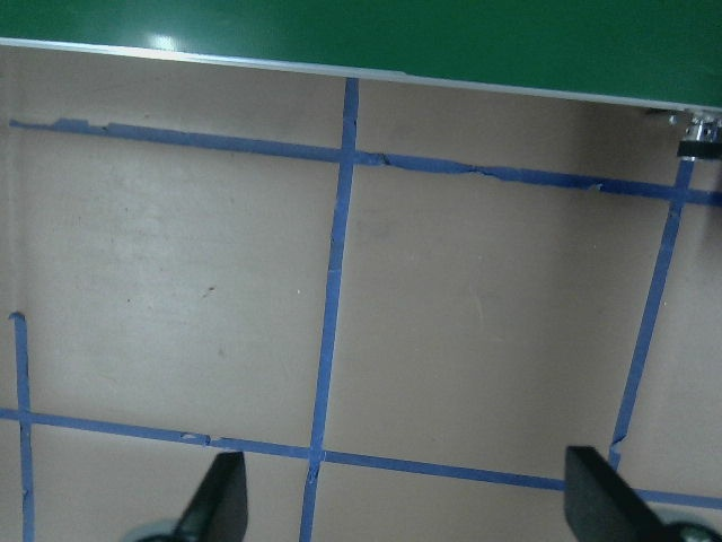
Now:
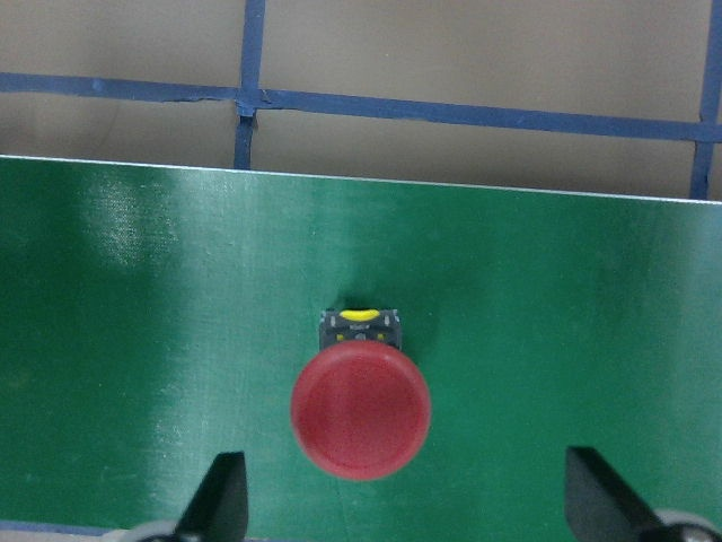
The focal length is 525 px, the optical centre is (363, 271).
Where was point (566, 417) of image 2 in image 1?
out of view
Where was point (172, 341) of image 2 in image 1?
out of view
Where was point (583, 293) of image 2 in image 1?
out of view
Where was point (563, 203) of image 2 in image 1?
out of view
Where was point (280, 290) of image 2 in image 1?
out of view
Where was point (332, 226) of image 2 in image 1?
out of view
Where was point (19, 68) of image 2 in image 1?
out of view
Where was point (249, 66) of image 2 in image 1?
out of view
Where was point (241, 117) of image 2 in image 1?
out of view
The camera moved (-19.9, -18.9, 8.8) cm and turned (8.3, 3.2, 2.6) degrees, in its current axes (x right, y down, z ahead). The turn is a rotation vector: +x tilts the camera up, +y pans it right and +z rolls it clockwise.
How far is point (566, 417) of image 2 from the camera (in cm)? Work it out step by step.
Same point in image 1: out of view, so can't triangulate
Depth by eye ≈ 21.9 cm
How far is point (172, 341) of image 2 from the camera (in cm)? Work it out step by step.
Same point in image 1: out of view, so can't triangulate
Depth by eye ≈ 21.5 cm
